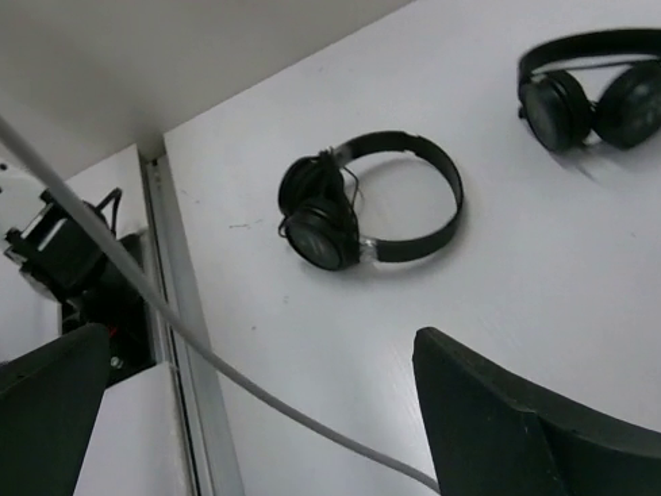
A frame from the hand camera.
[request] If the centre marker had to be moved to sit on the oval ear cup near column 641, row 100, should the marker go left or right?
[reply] right
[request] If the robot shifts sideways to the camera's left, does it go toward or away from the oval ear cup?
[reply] away from
